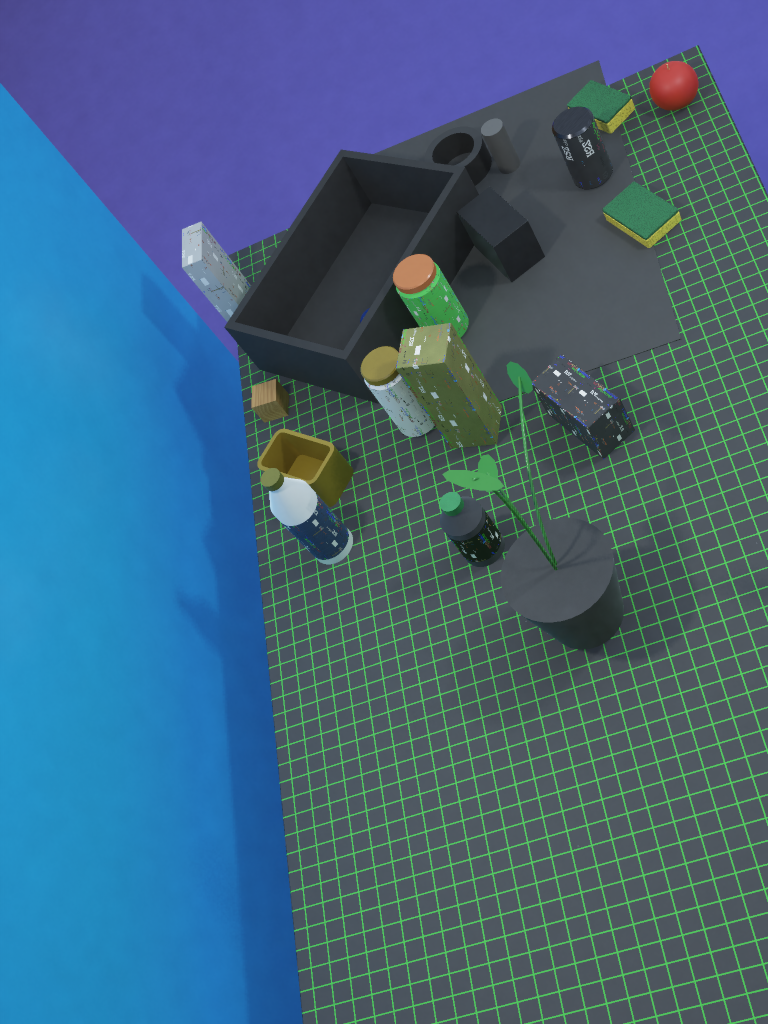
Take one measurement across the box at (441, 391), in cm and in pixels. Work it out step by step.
Actual size: about 9.6 cm
Endpoints: (421, 404), (478, 369)
Size in pixels = sqrt((478 - 421)^2 + (404 - 369)^2) = 67 px
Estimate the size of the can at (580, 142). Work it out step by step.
Actual size: about 13.1 cm
Endpoints: (567, 109), (597, 186)
Size in pixels = sqrt((597 - 567)^2 + (186 - 109)^2) = 83 px
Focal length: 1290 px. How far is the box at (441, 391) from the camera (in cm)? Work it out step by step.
Depth = focal length * actual size / size in pixels = 1290 * 9.6 / 67 = 184.8 cm
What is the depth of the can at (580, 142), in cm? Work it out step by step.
Depth = focal length * actual size / size in pixels = 1290 * 13.1 / 83 = 203.6 cm
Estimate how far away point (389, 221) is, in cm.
222.9
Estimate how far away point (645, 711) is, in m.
1.60
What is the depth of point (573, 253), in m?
2.02
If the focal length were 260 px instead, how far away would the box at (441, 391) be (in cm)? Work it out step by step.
Depth = focal length * actual size / size in pixels = 260 * 9.6 / 67 = 37.3 cm
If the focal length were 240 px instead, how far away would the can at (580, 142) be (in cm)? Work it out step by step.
Depth = focal length * actual size / size in pixels = 240 * 13.1 / 83 = 37.9 cm
